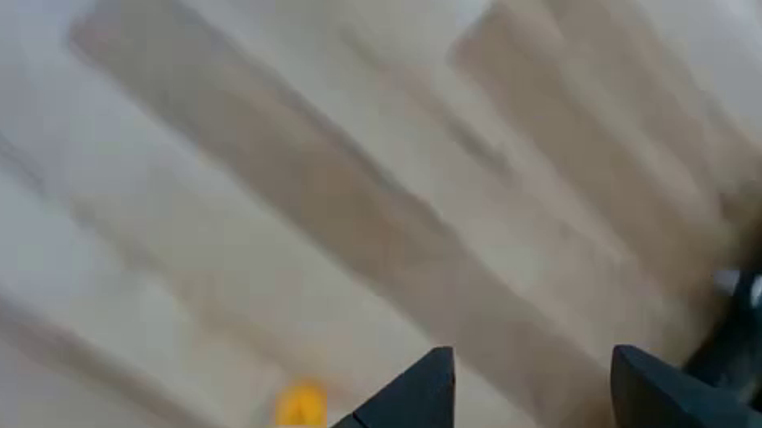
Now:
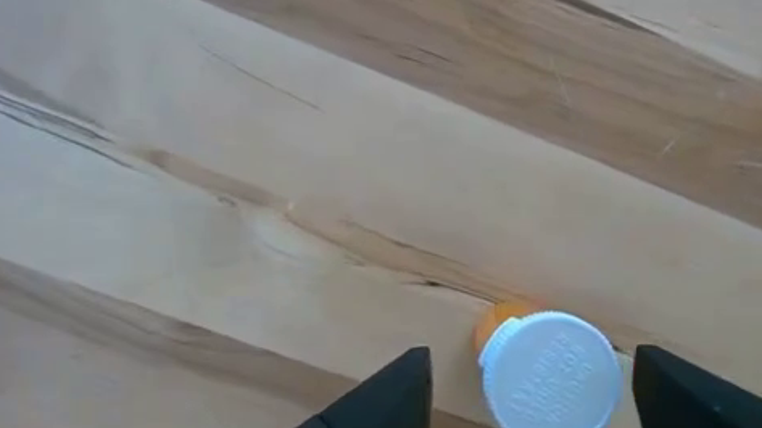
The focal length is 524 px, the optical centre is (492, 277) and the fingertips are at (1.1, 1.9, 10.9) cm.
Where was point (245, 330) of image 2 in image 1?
[133, 355]
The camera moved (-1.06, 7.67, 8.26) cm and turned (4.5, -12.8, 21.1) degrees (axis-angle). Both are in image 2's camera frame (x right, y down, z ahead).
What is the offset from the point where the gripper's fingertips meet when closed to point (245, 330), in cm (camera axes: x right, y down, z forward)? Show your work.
In image 1: (133, 355)
Lens distortion: small
Without the rotation = (133, 355) rotated by (-4.5, 12.8, -21.1) degrees = (329, 480)
Parallax in y = 480 - 330 = 150 px
Pixels from centre = 480 - 277 = 203 px
Depth = (focal length × move down - pixels from centre × move ahead) / parallax = (524 × 7.67 - 203 × 8.26) / 150 = (4019.08 - 1676.78) / 150 = 2342.3 / 150 = 15.6 cm
Right of the camera = (x - centre x) × depth / focal length = (245 - 492) × 15.6 / 524 = -7.4 cm
Down from the camera = (y - centre y) × depth / focal length = (330 - 277) × 15.6 / 524 = 1.6 cm
From the fingertips = (right, down, depth) - fingertips = (-7.4, 1.6, 15.6) - (1.1, 1.9, 10.9) = (-8.5, -0.3, 4.7) cm
Would the fingertips close on that exact spot? no
